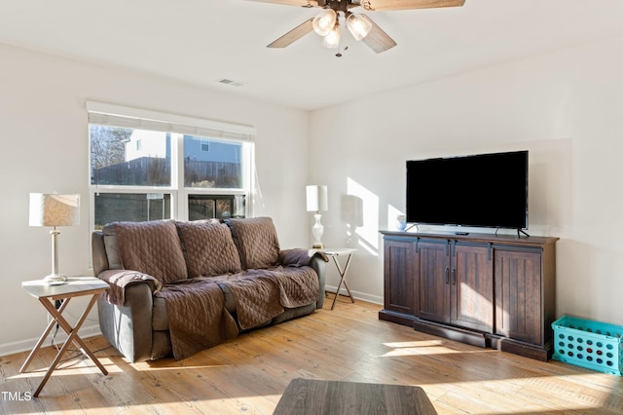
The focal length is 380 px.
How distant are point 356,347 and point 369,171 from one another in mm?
2224

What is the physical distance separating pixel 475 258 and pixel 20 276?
3.87 m

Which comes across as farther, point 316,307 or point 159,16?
point 316,307

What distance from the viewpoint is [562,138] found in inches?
128

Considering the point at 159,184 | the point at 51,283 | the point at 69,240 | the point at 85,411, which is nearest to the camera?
the point at 85,411

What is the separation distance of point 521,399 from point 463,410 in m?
0.42

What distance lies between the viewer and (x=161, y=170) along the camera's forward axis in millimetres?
4133

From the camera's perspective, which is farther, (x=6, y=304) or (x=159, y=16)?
(x=6, y=304)

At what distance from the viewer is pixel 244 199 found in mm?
4875

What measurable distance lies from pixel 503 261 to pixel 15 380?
375 cm

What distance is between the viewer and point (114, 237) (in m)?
3.32

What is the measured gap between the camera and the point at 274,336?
350cm

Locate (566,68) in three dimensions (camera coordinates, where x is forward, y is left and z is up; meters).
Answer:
(3.23, -2.15, 1.17)

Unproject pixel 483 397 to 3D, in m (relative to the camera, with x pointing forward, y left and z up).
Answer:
(2.40, -1.08, -1.20)

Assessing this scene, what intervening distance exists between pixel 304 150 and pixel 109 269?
119 inches

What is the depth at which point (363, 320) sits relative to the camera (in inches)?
155

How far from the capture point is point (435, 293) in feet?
11.7

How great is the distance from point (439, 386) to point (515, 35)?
105 inches

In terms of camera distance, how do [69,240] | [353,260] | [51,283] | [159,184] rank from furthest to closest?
[353,260] > [159,184] > [69,240] > [51,283]

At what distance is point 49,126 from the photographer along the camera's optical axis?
334 centimetres

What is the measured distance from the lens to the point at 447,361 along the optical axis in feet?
9.66

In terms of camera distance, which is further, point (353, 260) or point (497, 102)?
point (353, 260)

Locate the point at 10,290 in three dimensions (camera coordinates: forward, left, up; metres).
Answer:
(3.17, 2.50, -0.69)
